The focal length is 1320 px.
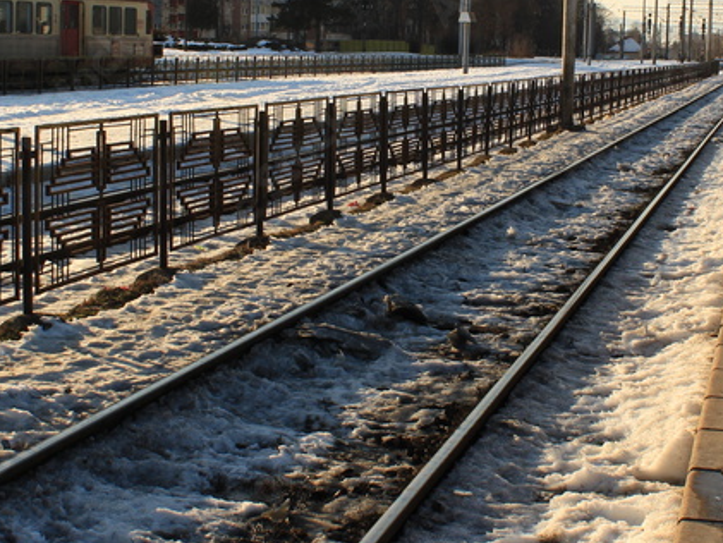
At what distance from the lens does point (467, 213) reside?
15.5 meters

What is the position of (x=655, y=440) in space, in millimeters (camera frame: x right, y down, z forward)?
(1505, 864, 6746)

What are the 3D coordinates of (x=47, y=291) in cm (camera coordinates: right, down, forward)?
(-238, 14, 1010)

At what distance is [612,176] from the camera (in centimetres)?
2149

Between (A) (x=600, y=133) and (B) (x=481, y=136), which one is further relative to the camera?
(A) (x=600, y=133)

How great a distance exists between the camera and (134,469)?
20.6ft

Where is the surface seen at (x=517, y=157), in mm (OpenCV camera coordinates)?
(2865, -2092, 23954)

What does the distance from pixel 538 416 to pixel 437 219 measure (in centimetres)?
791

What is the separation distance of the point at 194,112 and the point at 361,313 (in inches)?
162

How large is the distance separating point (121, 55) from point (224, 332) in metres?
35.2

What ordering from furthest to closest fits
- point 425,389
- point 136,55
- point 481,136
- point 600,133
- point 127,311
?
1. point 136,55
2. point 600,133
3. point 481,136
4. point 127,311
5. point 425,389

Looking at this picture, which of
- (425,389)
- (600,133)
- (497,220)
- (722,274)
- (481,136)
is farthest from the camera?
(600,133)

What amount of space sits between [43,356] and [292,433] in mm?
2076

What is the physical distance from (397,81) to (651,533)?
53258 millimetres

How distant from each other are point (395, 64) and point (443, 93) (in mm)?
53404

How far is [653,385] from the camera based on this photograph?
790 centimetres

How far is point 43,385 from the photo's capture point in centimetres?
760

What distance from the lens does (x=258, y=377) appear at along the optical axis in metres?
7.97

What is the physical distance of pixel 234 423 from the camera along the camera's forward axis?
277 inches

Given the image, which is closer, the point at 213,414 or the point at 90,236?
the point at 213,414

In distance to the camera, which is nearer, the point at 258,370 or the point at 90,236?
the point at 258,370

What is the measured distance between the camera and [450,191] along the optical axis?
18011 millimetres

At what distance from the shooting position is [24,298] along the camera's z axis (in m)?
9.17
